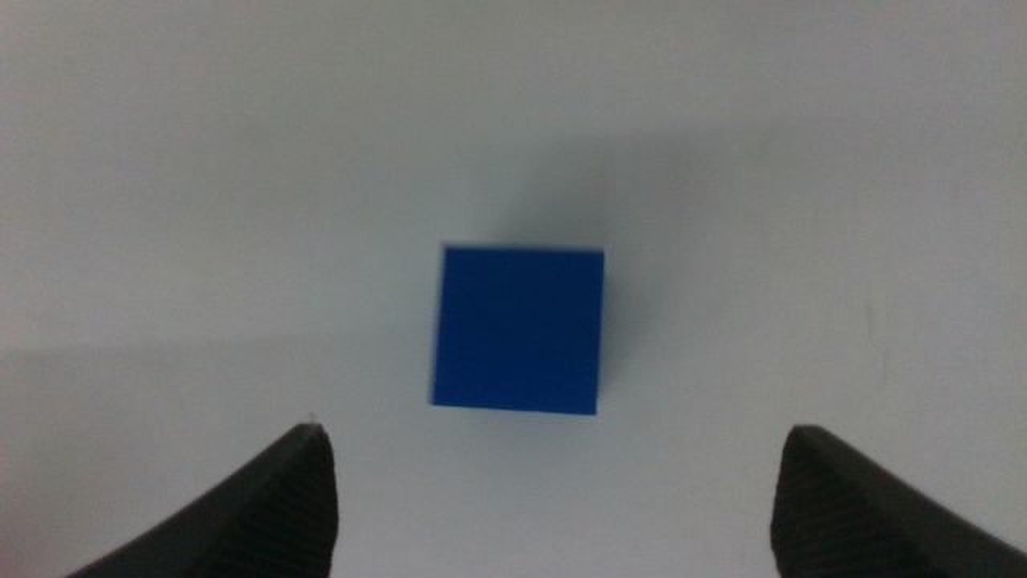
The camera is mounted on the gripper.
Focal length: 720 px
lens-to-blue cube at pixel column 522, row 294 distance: 21.7 centimeters
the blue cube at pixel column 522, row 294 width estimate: 4.8 centimeters
